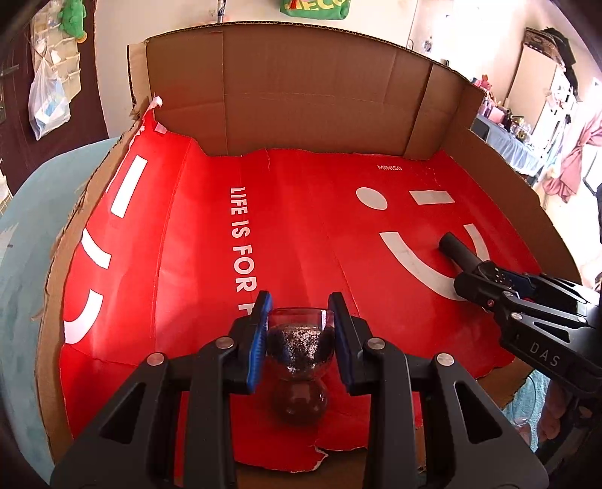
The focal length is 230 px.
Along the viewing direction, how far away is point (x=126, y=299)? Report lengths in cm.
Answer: roughly 9.2 cm
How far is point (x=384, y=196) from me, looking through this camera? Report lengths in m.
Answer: roughly 0.210 m
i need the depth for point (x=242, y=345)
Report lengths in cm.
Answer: roughly 7.8 cm
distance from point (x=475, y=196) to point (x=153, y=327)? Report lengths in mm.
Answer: roughly 326 mm
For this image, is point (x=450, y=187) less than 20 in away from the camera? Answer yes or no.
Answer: yes
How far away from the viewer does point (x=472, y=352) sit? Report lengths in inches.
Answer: roughly 4.5 in
